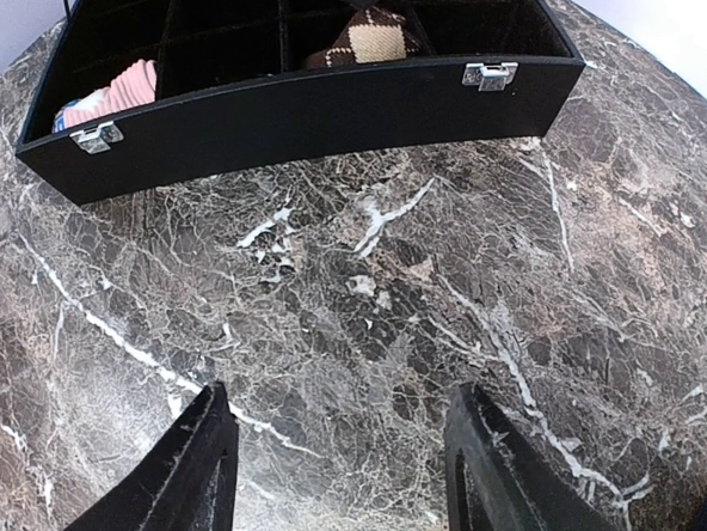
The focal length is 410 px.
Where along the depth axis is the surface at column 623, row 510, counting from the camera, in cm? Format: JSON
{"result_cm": 18.3}
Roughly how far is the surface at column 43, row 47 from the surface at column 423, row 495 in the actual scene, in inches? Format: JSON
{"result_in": 22.1}
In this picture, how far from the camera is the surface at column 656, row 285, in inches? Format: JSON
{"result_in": 9.0}
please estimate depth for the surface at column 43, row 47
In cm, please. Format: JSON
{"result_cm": 33.1}
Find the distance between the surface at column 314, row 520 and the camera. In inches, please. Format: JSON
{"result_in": 7.5}
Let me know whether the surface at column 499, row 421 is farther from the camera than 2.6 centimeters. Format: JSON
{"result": true}
